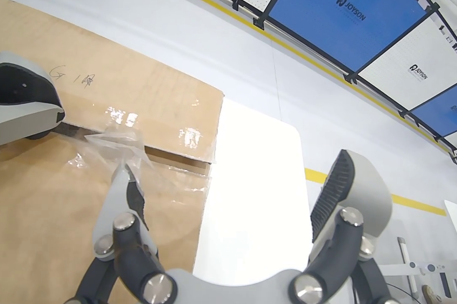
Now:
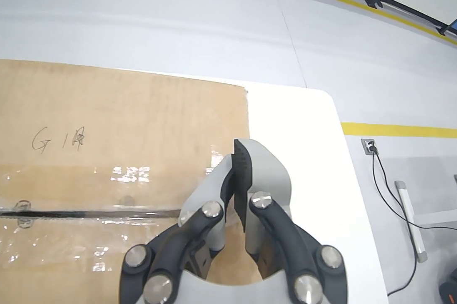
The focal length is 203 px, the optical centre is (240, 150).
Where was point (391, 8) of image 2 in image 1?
[363, 86]
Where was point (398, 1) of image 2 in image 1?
[370, 81]
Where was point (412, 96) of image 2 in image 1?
[369, 161]
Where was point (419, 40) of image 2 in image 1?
[381, 117]
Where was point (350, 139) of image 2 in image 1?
[309, 182]
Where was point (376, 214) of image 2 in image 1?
hidden
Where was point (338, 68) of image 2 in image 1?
[311, 122]
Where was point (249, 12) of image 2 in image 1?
[246, 57]
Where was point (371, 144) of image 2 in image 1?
hidden
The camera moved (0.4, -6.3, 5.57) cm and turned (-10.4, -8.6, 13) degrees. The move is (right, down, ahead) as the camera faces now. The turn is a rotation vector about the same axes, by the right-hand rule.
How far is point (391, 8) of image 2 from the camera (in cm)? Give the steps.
Same point in image 1: (363, 86)
Lens distortion: too large to triangulate
Depth ~ 224.2 cm
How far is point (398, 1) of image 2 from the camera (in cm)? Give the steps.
Same point in image 1: (370, 81)
Lens distortion: too large to triangulate
Depth ~ 214.5 cm
